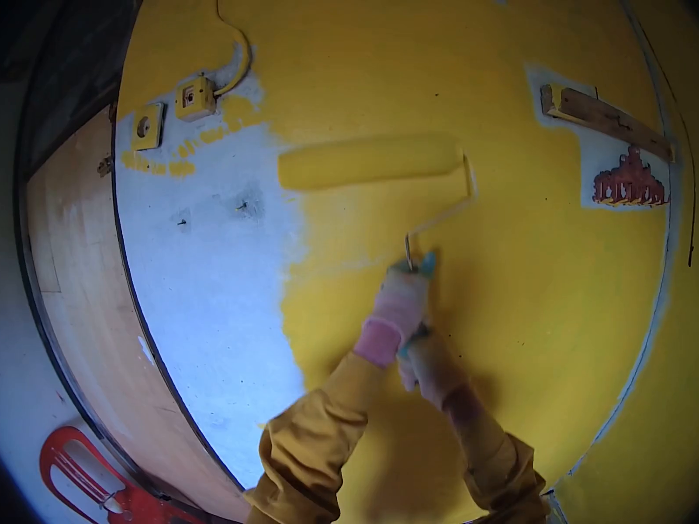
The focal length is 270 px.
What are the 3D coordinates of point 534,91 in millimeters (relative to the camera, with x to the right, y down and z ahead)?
(317, -300, 313)

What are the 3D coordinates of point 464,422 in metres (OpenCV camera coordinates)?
(0.132, 0.190, 0.254)

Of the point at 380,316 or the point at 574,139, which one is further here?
the point at 574,139

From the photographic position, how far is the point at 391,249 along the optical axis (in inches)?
15.68

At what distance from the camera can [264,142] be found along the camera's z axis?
35.7 cm

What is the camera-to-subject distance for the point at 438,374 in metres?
0.273

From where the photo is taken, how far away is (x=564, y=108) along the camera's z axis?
0.919ft

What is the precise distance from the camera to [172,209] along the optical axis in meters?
0.378

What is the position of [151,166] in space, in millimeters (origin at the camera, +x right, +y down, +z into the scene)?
(-348, -165, 354)

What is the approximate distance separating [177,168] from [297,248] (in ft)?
0.817

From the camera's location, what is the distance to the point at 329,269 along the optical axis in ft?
1.331

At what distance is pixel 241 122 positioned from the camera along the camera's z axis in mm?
341

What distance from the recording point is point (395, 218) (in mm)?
387

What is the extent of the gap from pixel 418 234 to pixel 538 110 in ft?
1.048

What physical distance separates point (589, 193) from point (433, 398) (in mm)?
482

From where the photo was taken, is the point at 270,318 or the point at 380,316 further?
the point at 270,318

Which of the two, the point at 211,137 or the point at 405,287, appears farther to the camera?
the point at 211,137

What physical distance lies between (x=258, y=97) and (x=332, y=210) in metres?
0.211

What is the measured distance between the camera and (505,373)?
1.455ft

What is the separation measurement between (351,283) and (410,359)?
15.8 cm

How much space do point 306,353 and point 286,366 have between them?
0.051m
